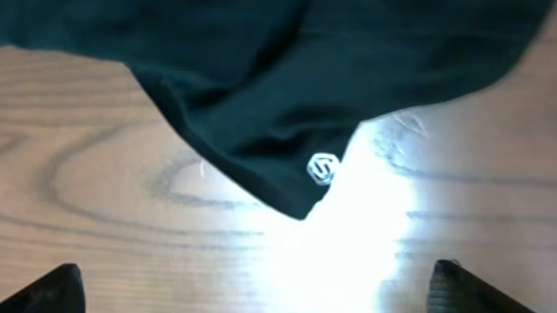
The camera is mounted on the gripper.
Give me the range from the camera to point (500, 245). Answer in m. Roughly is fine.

Roughly 0.24 meters.

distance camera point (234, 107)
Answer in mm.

224 millimeters or so.

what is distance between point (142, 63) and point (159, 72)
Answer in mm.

Best guess: 11 millimeters.

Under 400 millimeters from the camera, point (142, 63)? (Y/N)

Y

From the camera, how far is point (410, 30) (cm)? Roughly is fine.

About 19 centimeters.

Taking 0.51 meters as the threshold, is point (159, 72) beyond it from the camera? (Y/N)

N

